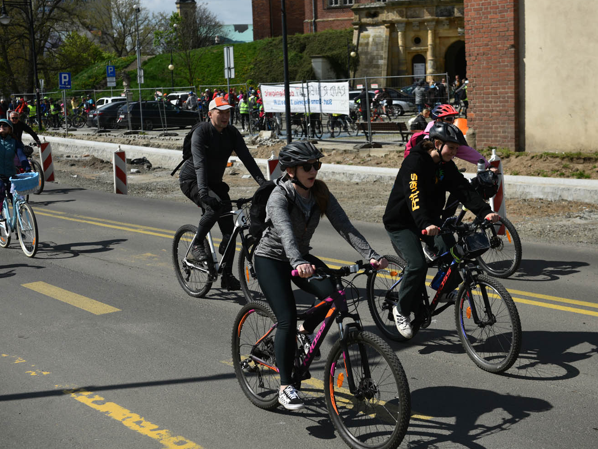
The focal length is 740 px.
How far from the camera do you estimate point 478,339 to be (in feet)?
18.5

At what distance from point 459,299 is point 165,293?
12.6 feet

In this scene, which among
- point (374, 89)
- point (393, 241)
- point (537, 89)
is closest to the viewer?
point (393, 241)

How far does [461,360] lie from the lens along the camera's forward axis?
577cm

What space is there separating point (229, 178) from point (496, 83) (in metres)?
7.43

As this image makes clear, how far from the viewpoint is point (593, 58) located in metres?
16.3

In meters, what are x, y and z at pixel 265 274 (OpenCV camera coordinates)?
(-0.21, 0.31, 4.56)

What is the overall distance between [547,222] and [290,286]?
838cm

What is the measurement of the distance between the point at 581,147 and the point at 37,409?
578 inches

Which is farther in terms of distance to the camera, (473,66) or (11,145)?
(473,66)

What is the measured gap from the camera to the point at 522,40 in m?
17.5

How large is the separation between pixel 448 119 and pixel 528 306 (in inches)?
79.1

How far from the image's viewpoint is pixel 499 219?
5.76 meters

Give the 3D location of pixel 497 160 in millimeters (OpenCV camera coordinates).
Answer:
(2749, -884, 10163)

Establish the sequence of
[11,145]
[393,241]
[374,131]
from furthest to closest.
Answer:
[374,131] → [11,145] → [393,241]

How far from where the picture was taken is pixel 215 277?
780 centimetres

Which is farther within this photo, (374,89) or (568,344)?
(374,89)

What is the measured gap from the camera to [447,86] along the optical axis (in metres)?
22.0

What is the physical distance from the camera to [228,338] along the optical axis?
6.57 meters

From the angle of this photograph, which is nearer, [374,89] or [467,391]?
[467,391]

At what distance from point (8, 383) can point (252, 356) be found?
203 centimetres

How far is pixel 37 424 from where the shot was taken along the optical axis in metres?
4.84

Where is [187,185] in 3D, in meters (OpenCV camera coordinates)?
(-1.17, -0.41, 7.78)
